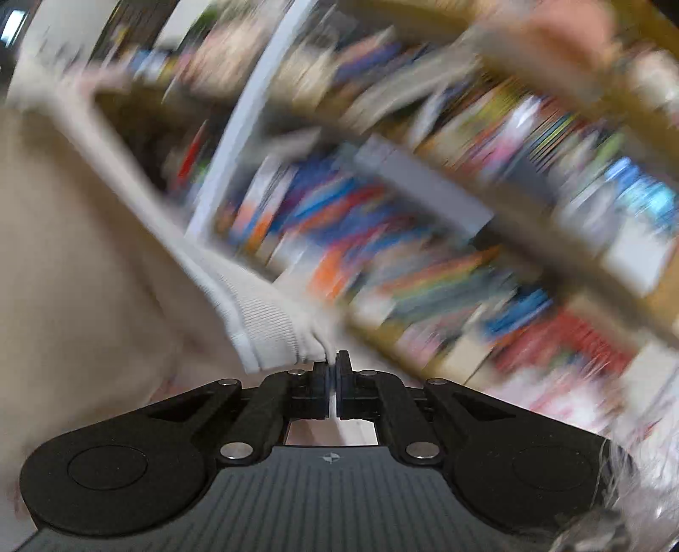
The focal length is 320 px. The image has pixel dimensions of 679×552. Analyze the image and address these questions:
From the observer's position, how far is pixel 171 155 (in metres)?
0.70

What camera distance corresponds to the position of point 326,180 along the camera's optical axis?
1.882ft

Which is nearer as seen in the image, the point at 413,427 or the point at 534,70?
the point at 413,427

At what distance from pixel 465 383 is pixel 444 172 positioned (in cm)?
32.9

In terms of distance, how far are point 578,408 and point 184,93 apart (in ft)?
3.66

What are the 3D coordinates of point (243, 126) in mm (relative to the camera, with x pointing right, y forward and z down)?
(-167, 538, -303)

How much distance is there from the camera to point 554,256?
0.45 metres

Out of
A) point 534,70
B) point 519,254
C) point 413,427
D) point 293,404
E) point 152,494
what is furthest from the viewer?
point 519,254

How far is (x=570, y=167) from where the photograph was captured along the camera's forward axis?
1.084 ft

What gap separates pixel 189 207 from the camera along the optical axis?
0.70m

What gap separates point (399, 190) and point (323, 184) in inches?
6.55

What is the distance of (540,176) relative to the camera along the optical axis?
1.143 feet

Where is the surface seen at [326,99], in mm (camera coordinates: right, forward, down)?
(-9, 524, -348)

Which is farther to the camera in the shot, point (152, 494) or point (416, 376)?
point (416, 376)

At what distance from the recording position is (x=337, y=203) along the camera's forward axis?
22.40 inches

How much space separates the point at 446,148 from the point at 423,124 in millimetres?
56

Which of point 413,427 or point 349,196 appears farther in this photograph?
point 349,196

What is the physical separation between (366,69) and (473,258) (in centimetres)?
39.5

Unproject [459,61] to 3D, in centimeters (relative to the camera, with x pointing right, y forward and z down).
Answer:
(19.5, 36.3, -33.7)

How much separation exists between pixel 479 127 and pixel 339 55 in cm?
29.1

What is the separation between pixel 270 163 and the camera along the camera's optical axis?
582 millimetres

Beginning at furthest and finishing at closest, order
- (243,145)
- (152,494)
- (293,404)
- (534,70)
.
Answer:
1. (243,145)
2. (534,70)
3. (293,404)
4. (152,494)

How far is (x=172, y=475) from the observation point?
0.04m
